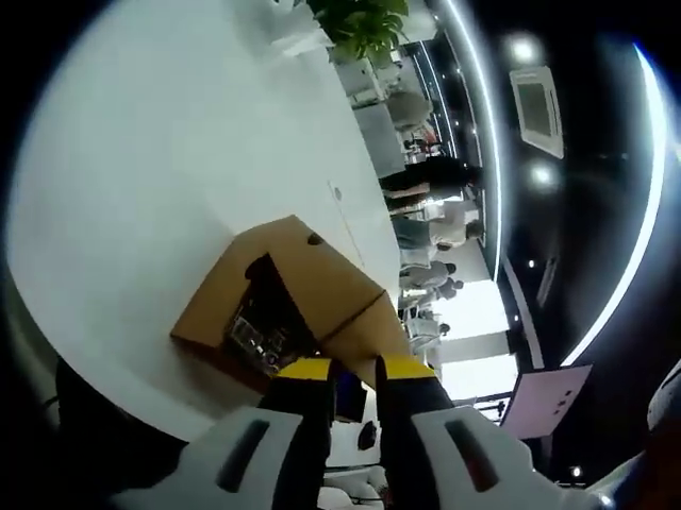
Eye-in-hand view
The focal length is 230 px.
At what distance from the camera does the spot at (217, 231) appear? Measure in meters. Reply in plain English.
Maybe 0.23 m.
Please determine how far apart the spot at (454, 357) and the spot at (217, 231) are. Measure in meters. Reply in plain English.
My estimate is 4.78 m.
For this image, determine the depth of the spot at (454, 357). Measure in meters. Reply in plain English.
Its depth is about 3.93 m.
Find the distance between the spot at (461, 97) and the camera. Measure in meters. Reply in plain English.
Looks like 3.97 m.
